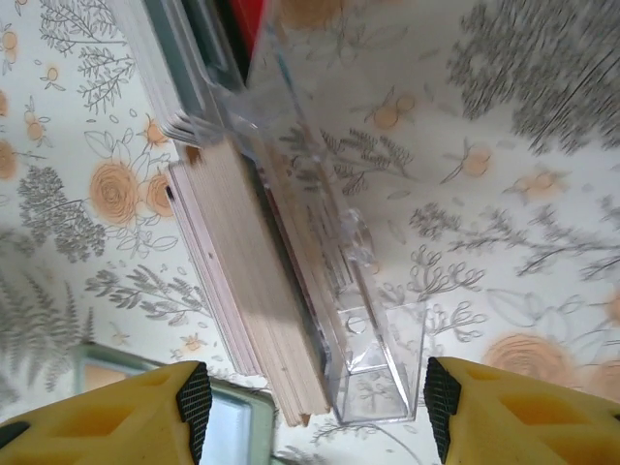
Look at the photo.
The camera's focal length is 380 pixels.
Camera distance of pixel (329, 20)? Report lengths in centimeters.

18.6 centimeters

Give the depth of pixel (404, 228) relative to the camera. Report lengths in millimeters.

191 millimeters

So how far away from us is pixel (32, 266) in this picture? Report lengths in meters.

0.283 meters

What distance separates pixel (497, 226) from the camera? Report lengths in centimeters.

17.8 centimeters

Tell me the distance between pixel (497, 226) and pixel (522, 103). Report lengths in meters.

0.056 meters

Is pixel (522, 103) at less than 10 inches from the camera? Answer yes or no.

Yes

